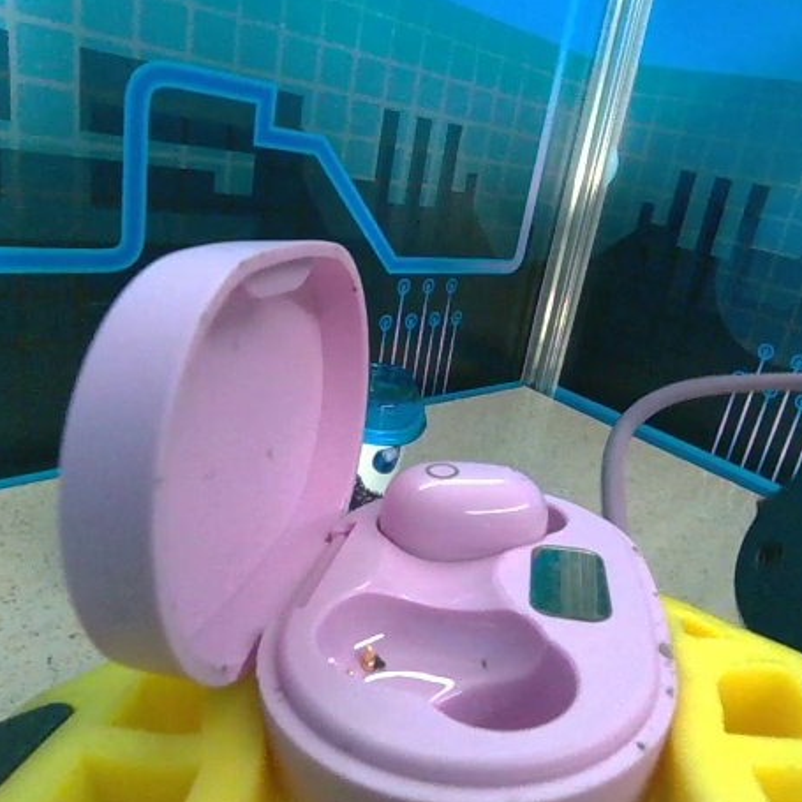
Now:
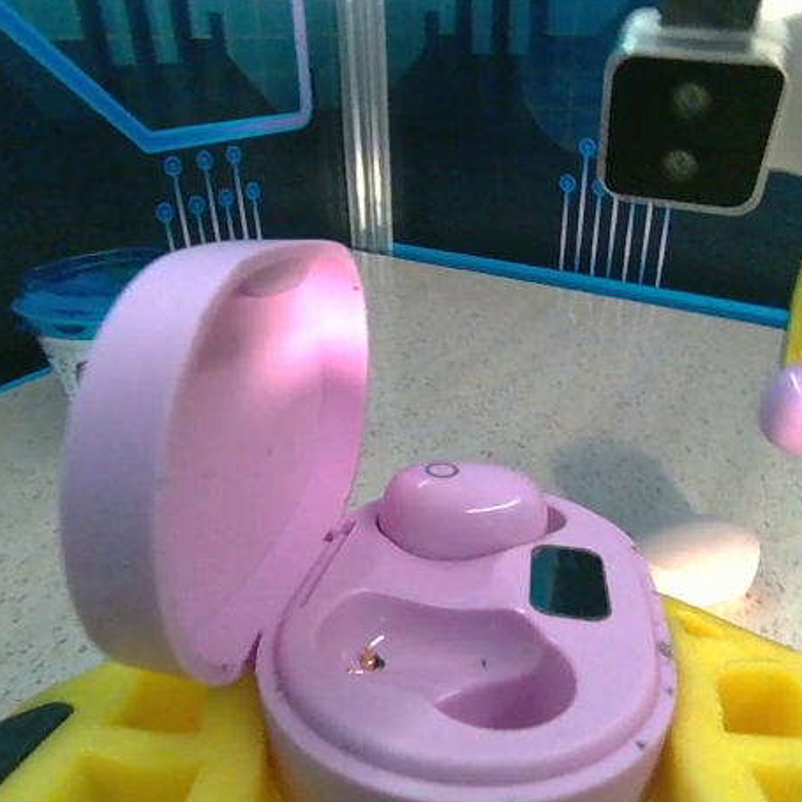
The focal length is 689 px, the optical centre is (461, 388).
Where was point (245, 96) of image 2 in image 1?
[475, 240]
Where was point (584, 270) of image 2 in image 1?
[735, 460]
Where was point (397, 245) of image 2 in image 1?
[561, 389]
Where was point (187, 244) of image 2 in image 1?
[394, 351]
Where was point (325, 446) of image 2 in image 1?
moved
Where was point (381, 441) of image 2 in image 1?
hidden
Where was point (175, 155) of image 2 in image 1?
[408, 278]
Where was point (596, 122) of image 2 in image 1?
[780, 330]
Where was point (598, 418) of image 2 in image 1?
hidden
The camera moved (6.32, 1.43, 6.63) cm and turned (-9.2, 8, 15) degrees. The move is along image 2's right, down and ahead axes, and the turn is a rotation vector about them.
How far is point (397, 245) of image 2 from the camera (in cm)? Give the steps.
Same point in image 1: (561, 389)
Lens distortion: small
With the camera's turn undone = (561, 389) rotated by (9.2, -8, -15) degrees = (448, 265)
Shift in x = 448 - 397 = 51 px
Pixels from centre = 448 - 461 = -13 px
Depth = (focal length * move right - pixels from centre * move ahead) / shift = (689 * 6.32 - (-13) * 6.63) / 51 = (4354.48 - (-86.19)) / 51 = 4440.67 / 51 = 87.1 cm
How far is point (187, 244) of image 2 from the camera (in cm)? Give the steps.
Same point in image 1: (394, 351)
Lens distortion: small
With the camera's turn undone = (394, 351) rotated by (9.2, -8, -15) degrees = (271, 269)
Shift in x = 271 - 187 = 84 px
Pixels from centre = 271 - 461 = -190 px
Depth = (focal length * move right - pixels from centre * move ahead) / shift = (689 * 6.32 - (-190) * 6.63) / 84 = (4354.48 - (-1259.7)) / 84 = 5614.18 / 84 = 66.8 cm
